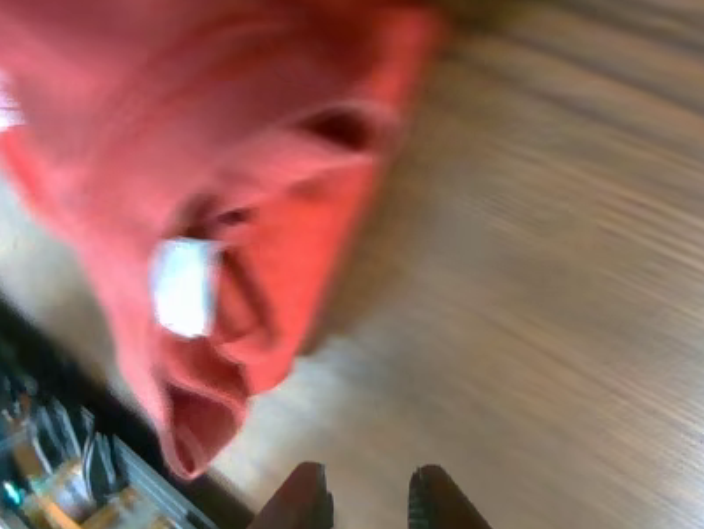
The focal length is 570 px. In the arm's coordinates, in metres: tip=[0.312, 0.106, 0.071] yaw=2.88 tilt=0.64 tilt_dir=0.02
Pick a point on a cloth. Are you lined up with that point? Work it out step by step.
Cloth: pixel (179, 97)
Where the gripper would land, going straight down: (550, 273)
Offset right in the image ~ -0.075 m
Offset up in the image ~ 0.045 m
Image right, in the arm's axes = (cos(yaw), sin(yaw)) = (cos(2.88), sin(2.88)) = (-0.966, 0.259)
Image up, in the arm's axes = (-sin(yaw), cos(yaw)) = (-0.259, -0.966)
Move = offset right * image right + offset up * image up = -0.075 * (-0.966, 0.259) + 0.045 * (-0.259, -0.966) = (0.061, -0.063) m
Target = tip + move = (0.312, 0.106) + (0.061, -0.063) = (0.373, 0.043) m
Length of the move = sqrt(0.061**2 + (-0.063)**2) = 0.088 m
Lined up (within 0.02 m)? 0.088 >= 0.02, so no
